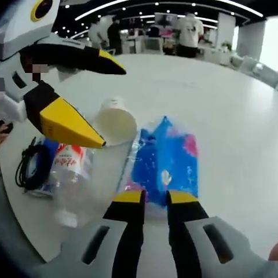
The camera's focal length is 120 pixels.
### Checking: how far is the blue plastic package @ (163, 153) from my camera right now?
Options: 4.8 centimeters | 2.6 centimeters | 15.5 centimeters | 8.6 centimeters
15.5 centimeters

### What depth does the camera see the white table @ (244, 116) at?
Options: 6.2 centimeters | 24.2 centimeters | 47.7 centimeters | 12.2 centimeters
24.2 centimeters

### How far from the camera would you say point (205, 209) is?
Options: 19.5 centimeters | 7.9 centimeters | 12.4 centimeters | 30.5 centimeters
12.4 centimeters

